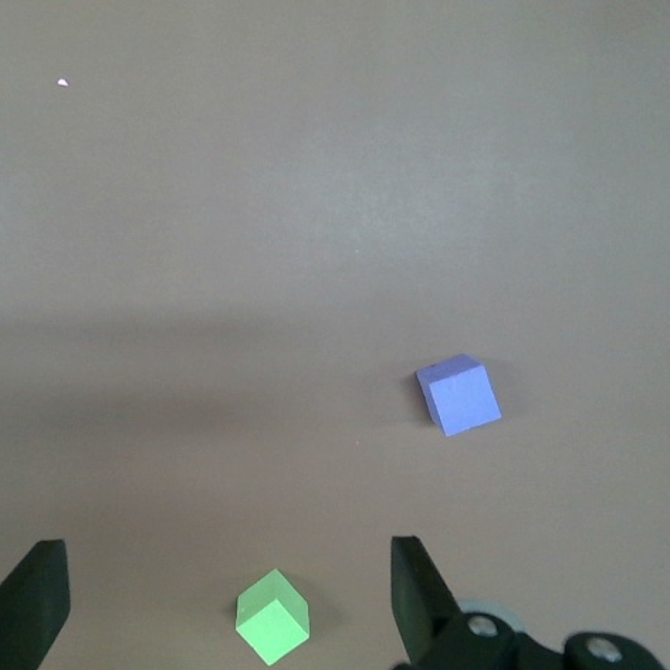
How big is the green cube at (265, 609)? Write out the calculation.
Real size ≈ 8.5 cm
Opposite edges: (248, 587), (296, 647)
Size in pixels = √((296 − 248)² + (647 − 587)²) = 77 px
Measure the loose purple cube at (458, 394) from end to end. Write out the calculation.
Real size ≈ 7.5 cm
Opposite edges: (447, 361), (471, 429)
Size in pixels = √((471 − 447)² + (429 − 361)²) = 72 px
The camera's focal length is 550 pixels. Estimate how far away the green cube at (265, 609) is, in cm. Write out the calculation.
Distance from the camera = focal length × real size / size in pixels = 550 × 8.5 / 77 = 60.7 cm
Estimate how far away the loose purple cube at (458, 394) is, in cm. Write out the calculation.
Distance from the camera = focal length × real size / size in pixels = 550 × 7.5 / 72 = 57.3 cm
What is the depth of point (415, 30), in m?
0.549
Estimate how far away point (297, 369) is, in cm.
61.3
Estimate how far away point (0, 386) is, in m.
0.633
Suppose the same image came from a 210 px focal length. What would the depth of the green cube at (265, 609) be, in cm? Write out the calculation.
Distance from the camera = focal length × real size / size in pixels = 210 × 8.5 / 77 = 23.2 cm
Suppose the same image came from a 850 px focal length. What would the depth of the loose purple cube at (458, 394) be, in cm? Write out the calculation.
Distance from the camera = focal length × real size / size in pixels = 850 × 7.5 / 72 = 88.5 cm
